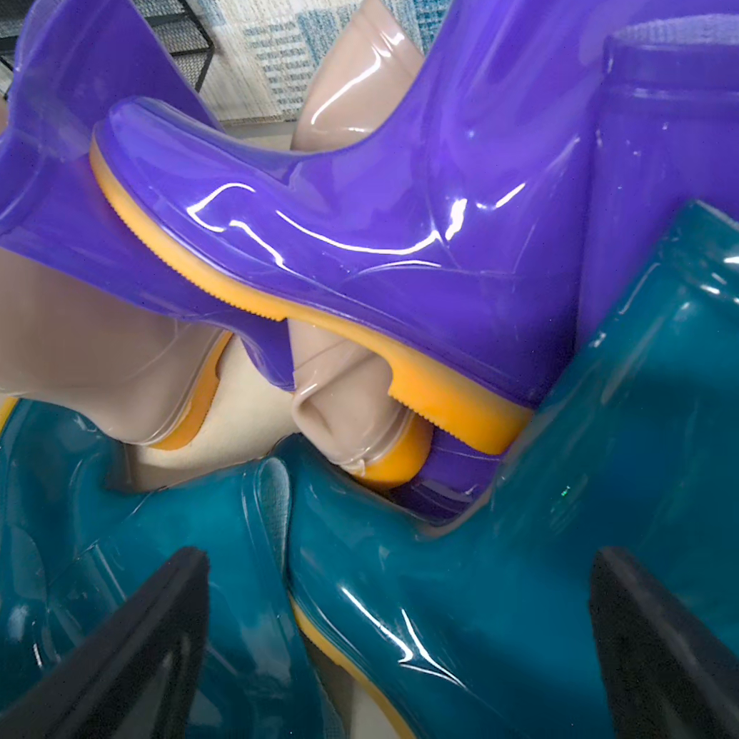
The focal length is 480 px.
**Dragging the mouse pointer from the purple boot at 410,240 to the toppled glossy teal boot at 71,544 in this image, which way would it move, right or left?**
Left

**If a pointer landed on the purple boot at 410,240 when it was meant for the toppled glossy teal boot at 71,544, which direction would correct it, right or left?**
Left

